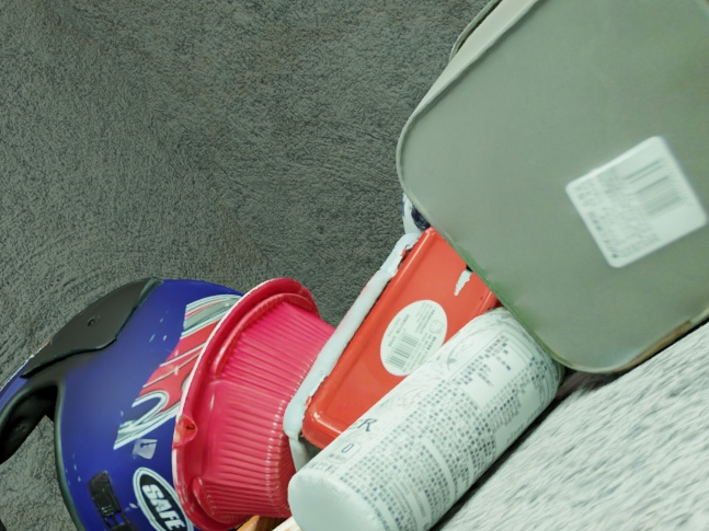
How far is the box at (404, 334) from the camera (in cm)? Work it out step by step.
Opposite edges: (284, 429), (474, 272)
Physical span ≈ 17.1 cm
Span in the image = √((474 - 284)² + (429 - 272)²) = 246 px
Focal length ≈ 1010 px
Distance = focal length · physical span / span in the image = 1010 · 17.1 / 246 = 70.2 cm
